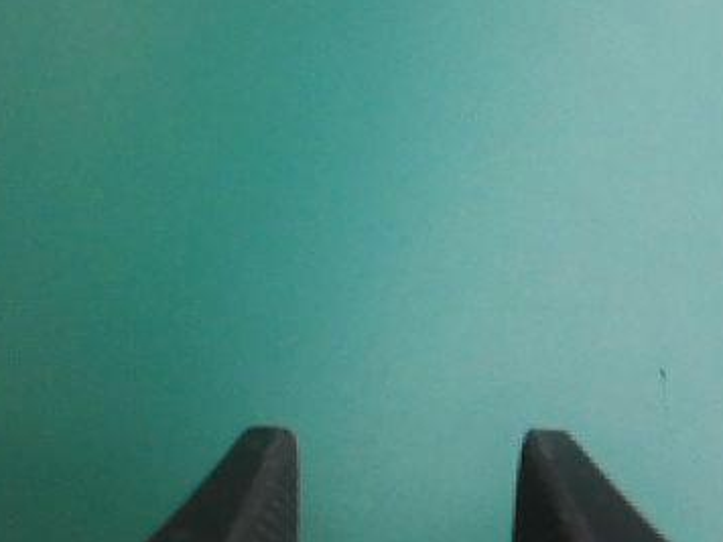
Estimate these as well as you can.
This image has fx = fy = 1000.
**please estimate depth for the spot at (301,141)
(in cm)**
34.5 cm

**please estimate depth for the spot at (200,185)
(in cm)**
34.9 cm

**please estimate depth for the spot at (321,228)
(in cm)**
33.6 cm

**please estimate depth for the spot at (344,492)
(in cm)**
31.3 cm

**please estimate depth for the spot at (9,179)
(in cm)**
36.2 cm

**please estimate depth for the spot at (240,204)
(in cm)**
34.4 cm

